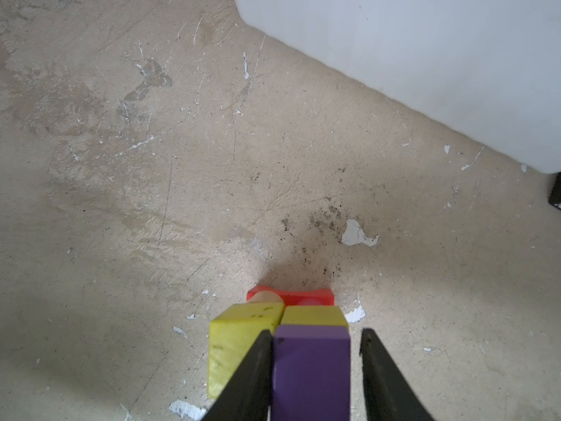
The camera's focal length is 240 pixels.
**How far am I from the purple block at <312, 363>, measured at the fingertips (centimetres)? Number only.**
1.1

